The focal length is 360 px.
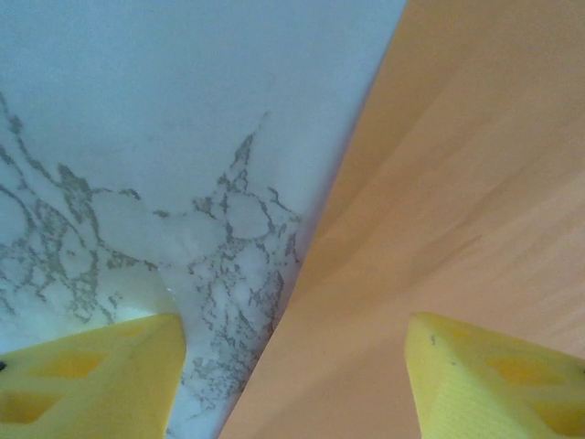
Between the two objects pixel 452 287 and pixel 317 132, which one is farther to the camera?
pixel 452 287

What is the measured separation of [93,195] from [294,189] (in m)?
0.04

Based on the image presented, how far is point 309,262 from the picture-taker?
8.9cm

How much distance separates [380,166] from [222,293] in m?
0.05

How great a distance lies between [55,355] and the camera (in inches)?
2.66

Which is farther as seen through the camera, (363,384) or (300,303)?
(363,384)

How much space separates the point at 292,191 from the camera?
7.6 centimetres

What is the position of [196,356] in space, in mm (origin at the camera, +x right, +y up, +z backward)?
(-26, -38, -99)

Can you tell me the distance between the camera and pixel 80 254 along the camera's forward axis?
0.236 ft

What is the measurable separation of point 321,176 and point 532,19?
0.05 meters

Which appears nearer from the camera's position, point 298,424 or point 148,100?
point 148,100

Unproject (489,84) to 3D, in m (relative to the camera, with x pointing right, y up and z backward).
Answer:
(0.041, 0.028, -0.074)

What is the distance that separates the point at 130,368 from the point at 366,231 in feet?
0.19

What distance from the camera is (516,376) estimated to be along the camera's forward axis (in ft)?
0.23

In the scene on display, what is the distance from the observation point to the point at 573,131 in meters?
0.09

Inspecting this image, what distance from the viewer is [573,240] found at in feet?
0.38

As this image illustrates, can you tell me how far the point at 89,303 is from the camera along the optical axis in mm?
79
